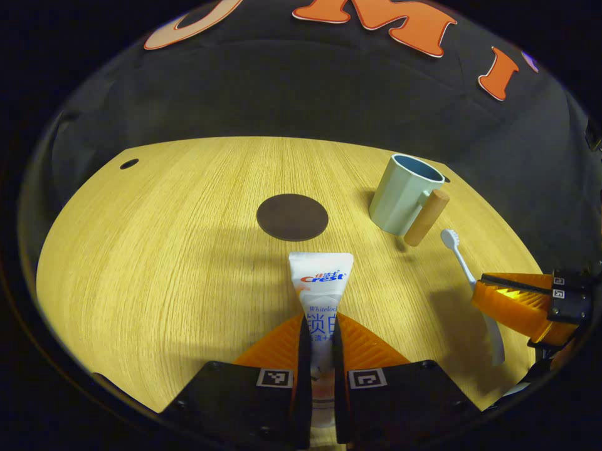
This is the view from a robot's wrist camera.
(1) Width of the coaster please. In cm, please. Answer in JSON.
Solution: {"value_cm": 10.0}
(2) Which has the larger depth value, the coaster or the toothpaste? Answer in JSON.
Solution: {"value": "coaster"}
(3) What's the distance between the coaster at (292, 217) and the toothpaste at (320, 285)? In cm, please. Answer in JSON.
Solution: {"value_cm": 16.3}
